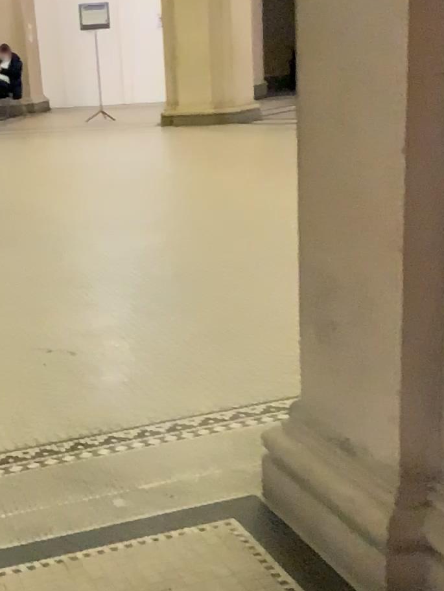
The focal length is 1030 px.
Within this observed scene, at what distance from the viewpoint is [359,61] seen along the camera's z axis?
2.43 meters

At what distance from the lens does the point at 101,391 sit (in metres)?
4.09

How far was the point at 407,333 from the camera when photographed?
2.45 meters

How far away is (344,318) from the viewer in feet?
8.71

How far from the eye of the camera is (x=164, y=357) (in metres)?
4.45

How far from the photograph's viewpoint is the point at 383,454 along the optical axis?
8.50 ft

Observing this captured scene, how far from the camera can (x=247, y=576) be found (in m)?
2.65

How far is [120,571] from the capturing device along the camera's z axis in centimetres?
269

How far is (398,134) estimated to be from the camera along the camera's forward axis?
2.34m
